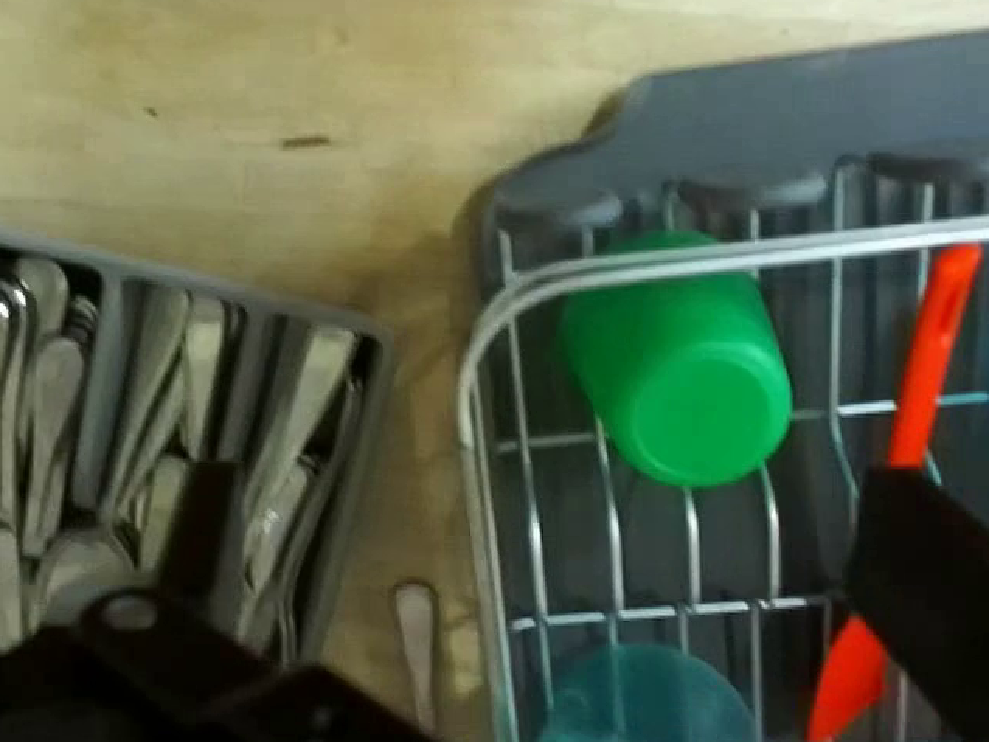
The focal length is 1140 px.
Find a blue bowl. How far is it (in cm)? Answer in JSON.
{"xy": [648, 702], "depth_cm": 47.4}
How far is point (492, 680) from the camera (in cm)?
43.2
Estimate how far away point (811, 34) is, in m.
0.446
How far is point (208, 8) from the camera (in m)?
0.465
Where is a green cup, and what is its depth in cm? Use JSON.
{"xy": [668, 340], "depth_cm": 36.9}
